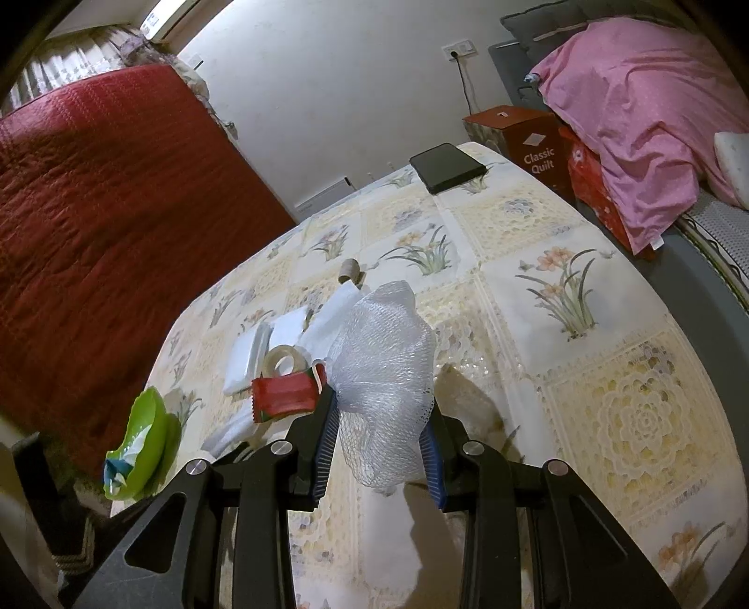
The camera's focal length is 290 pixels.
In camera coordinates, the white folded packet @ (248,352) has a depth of 26 cm.
